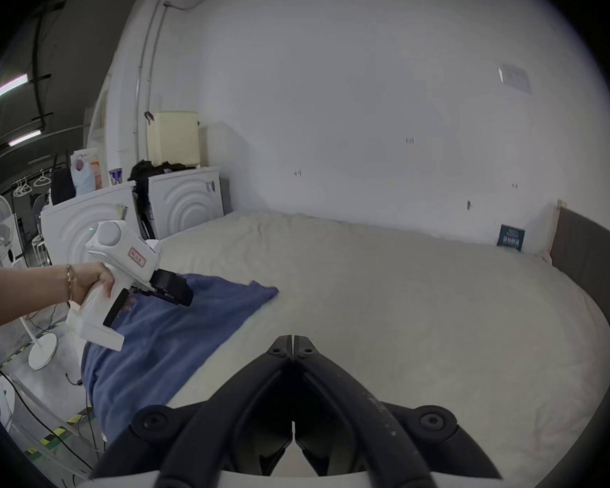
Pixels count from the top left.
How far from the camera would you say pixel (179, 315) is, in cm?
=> 36.1cm.
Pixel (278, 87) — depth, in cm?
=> 103.6cm.
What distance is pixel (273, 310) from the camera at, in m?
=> 0.405m.
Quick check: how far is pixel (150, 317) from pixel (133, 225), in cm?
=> 81.2cm.
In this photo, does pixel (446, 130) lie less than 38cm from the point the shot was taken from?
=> No.
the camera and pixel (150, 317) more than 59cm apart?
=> No.
